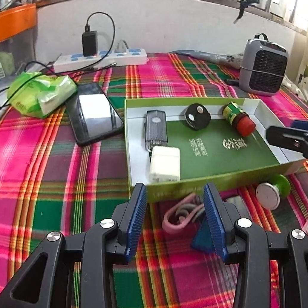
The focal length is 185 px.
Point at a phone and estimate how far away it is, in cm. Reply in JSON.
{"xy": [93, 113], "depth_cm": 26.1}
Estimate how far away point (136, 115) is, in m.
0.271
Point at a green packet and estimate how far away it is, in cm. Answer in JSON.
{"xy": [39, 94], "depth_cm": 22.9}
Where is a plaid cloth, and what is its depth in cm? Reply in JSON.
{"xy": [34, 164], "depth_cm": 18.9}
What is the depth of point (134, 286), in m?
0.117
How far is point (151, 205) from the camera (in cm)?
17.9
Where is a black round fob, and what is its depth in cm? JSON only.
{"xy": [197, 115], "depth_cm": 27.0}
